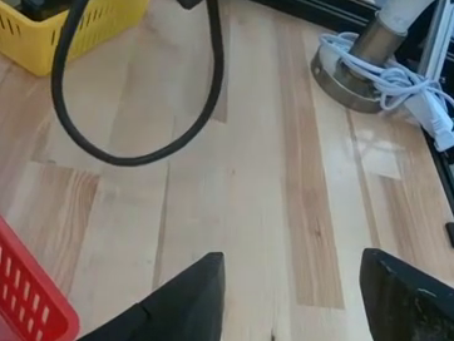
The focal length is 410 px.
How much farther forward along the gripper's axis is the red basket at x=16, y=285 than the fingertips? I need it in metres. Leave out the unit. 0.06
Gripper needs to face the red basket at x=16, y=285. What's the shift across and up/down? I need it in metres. left 0.12; down 0.04
